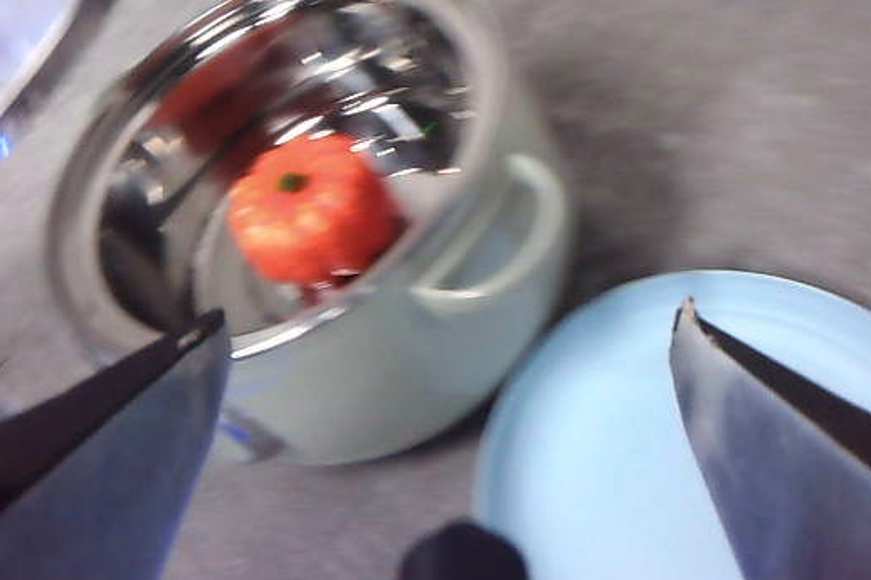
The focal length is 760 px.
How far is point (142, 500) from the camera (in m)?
0.099
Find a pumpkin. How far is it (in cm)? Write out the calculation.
Location: (310, 207)
Endpoints: (245, 258), (373, 172)
Span in pixels = √((373 - 245)² + (258 - 172)²) = 154 px
Real span ≈ 7.4 cm
Depth = focal length × real span / span in pixels = 760 × 7.4 / 154 = 36.5 cm
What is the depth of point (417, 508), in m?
0.365
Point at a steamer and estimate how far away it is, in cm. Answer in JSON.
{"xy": [387, 355], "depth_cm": 30.4}
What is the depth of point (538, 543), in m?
0.330
